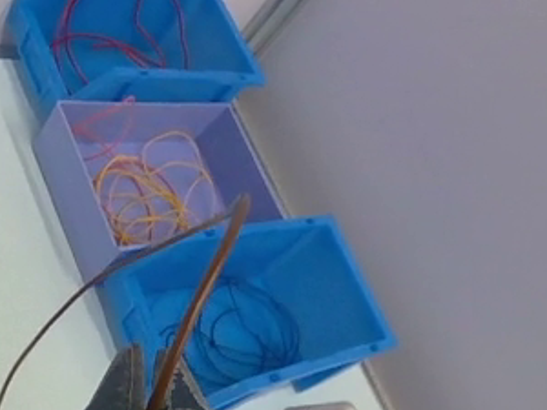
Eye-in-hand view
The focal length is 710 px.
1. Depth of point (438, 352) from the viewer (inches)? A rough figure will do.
34 in.
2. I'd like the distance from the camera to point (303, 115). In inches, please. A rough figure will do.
38 in.
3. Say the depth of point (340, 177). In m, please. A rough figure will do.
0.94 m.
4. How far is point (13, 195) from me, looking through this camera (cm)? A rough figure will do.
67 cm.
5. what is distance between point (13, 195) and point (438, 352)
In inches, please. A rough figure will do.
20 in.
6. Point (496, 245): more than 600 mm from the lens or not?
Yep.
